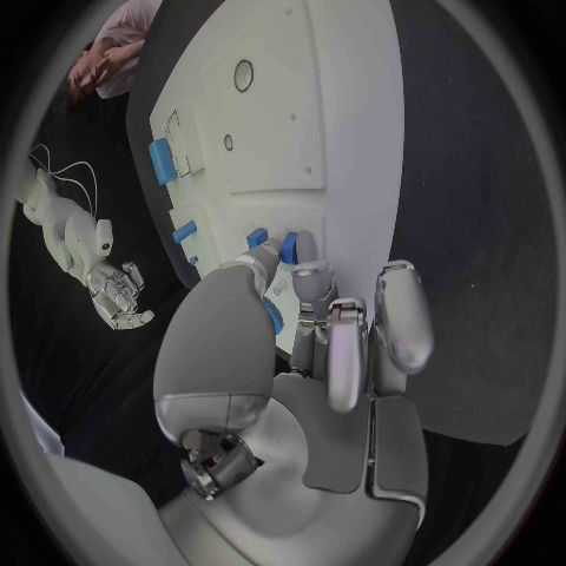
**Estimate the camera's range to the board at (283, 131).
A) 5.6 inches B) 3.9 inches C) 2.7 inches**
B

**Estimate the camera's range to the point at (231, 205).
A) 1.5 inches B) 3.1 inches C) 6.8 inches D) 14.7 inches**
C

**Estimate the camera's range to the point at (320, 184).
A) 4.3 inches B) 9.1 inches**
A

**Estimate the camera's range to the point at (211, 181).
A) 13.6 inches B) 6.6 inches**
B

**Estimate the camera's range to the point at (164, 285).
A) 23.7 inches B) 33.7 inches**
B

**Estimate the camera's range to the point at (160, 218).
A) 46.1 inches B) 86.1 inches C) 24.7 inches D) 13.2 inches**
D

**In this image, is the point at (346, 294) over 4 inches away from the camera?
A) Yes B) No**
A

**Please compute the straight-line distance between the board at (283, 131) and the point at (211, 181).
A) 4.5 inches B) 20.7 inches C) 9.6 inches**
A

